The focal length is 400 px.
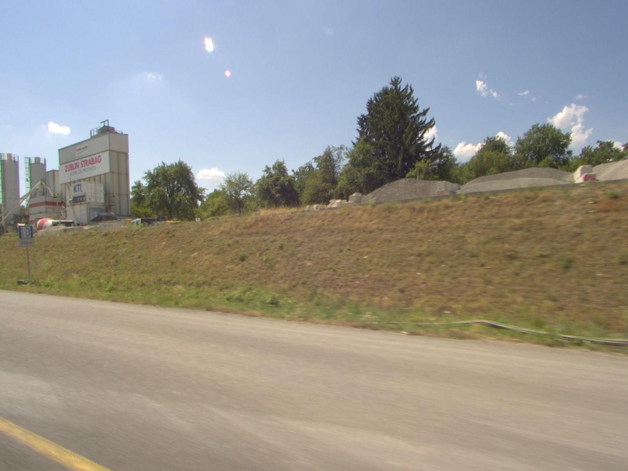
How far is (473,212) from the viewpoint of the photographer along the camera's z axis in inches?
549

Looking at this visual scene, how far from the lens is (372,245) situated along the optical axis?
14059 mm

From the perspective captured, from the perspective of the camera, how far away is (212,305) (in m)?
11.0

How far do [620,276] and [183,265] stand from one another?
14.8m

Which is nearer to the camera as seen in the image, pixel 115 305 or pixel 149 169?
pixel 115 305

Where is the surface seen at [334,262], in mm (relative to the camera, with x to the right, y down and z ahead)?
(694, 871, 13620)

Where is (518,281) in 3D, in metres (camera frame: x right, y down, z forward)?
(5.27, 1.15, 10.37)

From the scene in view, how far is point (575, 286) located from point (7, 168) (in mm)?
94478

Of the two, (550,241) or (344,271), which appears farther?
(344,271)

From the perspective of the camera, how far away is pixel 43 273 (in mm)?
21043

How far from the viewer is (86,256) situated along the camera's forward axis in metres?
21.5

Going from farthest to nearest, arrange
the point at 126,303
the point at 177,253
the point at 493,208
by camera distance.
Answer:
the point at 177,253, the point at 493,208, the point at 126,303

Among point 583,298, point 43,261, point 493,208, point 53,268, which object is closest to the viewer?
point 583,298

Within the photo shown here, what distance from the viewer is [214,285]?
14.7 meters

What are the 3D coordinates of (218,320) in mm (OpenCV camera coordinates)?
(-2089, 1799, 8619)

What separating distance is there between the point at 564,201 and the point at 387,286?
6.34m

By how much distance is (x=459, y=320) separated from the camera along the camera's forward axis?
8965 mm

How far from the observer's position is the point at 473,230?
13064 mm

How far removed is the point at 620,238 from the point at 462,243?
3923mm

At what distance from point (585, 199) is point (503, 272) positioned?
14.1 feet

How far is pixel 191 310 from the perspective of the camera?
10401 millimetres

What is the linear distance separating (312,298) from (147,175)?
63614 millimetres

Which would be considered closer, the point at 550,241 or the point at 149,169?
the point at 550,241
